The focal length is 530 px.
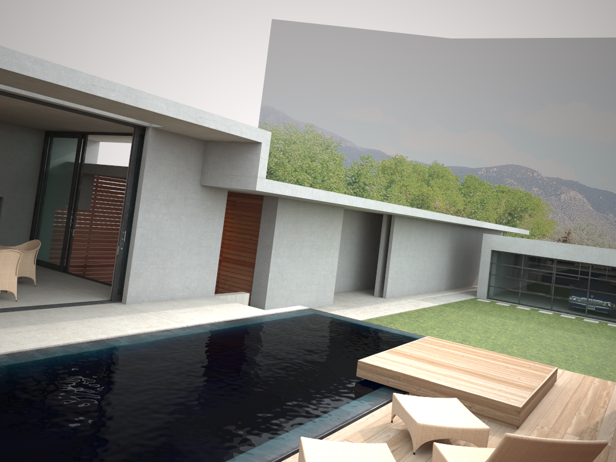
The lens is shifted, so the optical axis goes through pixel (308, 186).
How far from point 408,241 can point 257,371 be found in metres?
14.2

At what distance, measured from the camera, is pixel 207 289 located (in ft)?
37.2

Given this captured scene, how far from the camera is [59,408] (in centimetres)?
487

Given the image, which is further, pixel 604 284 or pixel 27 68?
pixel 604 284

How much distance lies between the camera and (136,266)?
9.76 metres

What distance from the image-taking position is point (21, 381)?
5.39 meters

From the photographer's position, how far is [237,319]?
963 cm

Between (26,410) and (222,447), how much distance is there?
1818mm

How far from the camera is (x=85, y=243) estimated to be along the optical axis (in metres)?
14.7

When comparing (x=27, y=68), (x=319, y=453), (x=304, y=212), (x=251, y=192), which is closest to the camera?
(x=319, y=453)

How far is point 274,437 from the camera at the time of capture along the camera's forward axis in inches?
189

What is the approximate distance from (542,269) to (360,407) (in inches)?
723

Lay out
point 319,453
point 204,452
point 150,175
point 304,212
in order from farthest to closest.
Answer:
point 304,212
point 150,175
point 204,452
point 319,453

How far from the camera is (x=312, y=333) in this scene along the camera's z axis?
917 cm

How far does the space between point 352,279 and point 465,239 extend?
873 centimetres

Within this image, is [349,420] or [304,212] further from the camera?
[304,212]

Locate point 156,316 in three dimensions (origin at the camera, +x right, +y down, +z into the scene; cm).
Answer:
(-257, 220, 901)

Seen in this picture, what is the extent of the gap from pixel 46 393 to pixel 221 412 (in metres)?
1.71

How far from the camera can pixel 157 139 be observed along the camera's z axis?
9.96 m

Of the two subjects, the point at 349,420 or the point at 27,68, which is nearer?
the point at 349,420

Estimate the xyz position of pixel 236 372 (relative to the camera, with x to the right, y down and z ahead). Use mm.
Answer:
(-885, 2287, 6548)

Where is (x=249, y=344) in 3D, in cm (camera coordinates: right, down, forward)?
(-87, 236, 794)

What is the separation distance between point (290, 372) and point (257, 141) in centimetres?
465
